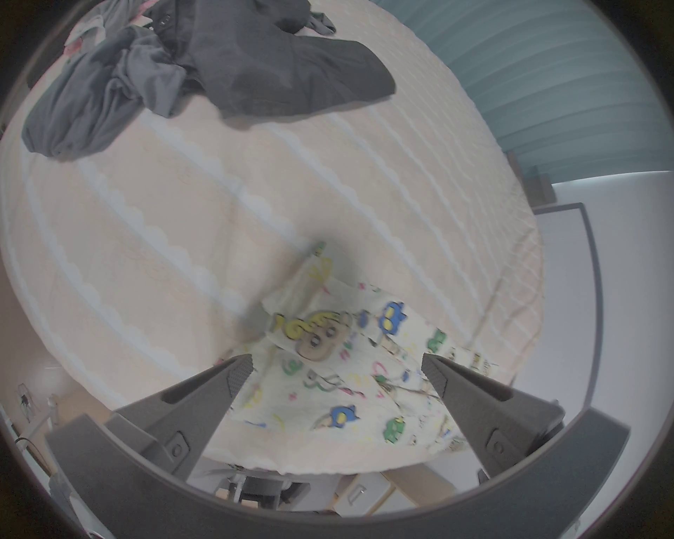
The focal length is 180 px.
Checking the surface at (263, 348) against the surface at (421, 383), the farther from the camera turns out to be the surface at (421, 383).
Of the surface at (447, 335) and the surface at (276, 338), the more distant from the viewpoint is the surface at (447, 335).
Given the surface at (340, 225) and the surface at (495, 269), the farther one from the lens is the surface at (495, 269).
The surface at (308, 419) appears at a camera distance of 5.5 inches.
